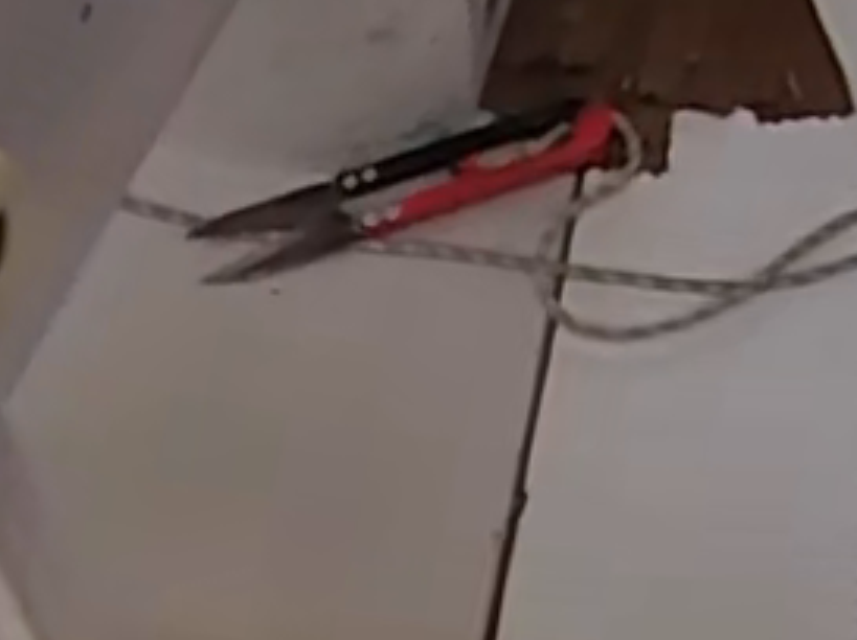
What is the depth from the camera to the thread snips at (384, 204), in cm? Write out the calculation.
Edges: (209, 275), (630, 139)
Actual span parallel to the image plane ~ 10.9 cm
Apparent span = sqrt((630 - 209)**2 + (275 - 139)**2) = 442 px
Focal length ~ 1750 px
Distance = focal length * actual span / apparent span = 1750 * 10.9 / 442 = 43.2 cm
